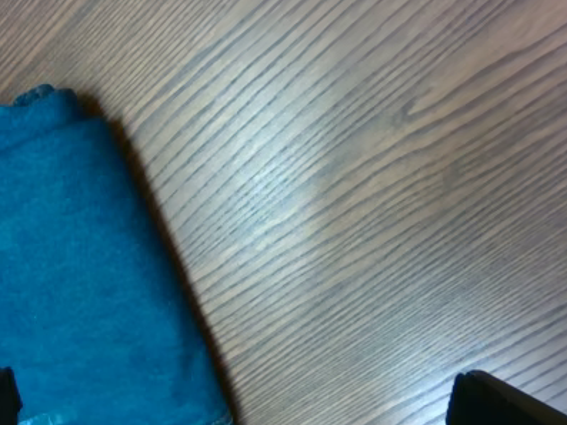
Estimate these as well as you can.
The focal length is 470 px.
The point at (182, 113) — depth?
=> Roughly 33.2 centimeters from the viewpoint.
For this image, determine the depth of the point at (562, 129).
=> Estimated at 30.7 centimeters.
Tell me the distance from the viewpoint to the point at (322, 39).
=> 31.4 centimeters from the camera.
please estimate depth for the point at (533, 381)
=> 33.5 centimeters from the camera.
What's the depth of the point at (284, 204) in this frame?
=> Estimated at 33.4 centimeters.
Tell me the distance between the camera and the point at (234, 126).
=> 32.9 centimeters.
Where along the depth axis is the point at (336, 213), counting from the camera?
=> Depth: 33.1 centimeters.
Let me check the distance from the point at (562, 129) to the point at (336, 213).
=> Straight line: 14.7 centimeters.
